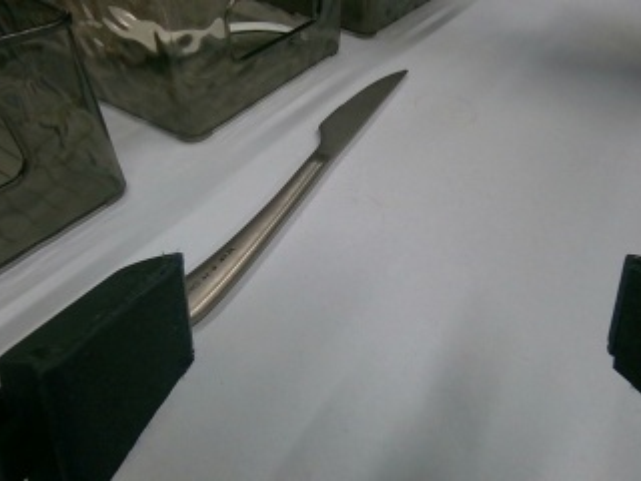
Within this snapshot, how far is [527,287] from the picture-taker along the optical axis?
0.179 meters

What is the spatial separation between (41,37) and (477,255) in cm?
18.2

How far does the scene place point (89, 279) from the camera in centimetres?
17.7

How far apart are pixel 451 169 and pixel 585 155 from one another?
0.292 feet

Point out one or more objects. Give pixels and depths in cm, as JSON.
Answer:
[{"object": "knife", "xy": [287, 189], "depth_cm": 21.1}]

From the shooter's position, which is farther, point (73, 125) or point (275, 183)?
point (275, 183)

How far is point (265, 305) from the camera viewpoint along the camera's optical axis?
6.71 inches

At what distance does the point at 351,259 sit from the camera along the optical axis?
18.7cm

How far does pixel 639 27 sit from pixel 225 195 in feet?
1.411

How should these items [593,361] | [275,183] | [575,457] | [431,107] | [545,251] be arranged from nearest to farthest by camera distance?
[575,457], [593,361], [545,251], [275,183], [431,107]

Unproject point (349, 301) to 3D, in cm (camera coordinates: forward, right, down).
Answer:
(17.3, 1.2, 2.4)

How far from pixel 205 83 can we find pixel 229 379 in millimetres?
146

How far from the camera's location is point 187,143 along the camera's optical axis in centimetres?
23.7

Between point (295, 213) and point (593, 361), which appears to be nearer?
point (593, 361)

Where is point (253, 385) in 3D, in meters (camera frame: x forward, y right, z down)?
(0.149, -0.022, 0.049)

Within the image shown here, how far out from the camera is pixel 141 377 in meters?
0.073

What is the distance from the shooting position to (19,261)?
18.2 cm

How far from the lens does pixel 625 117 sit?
0.276m
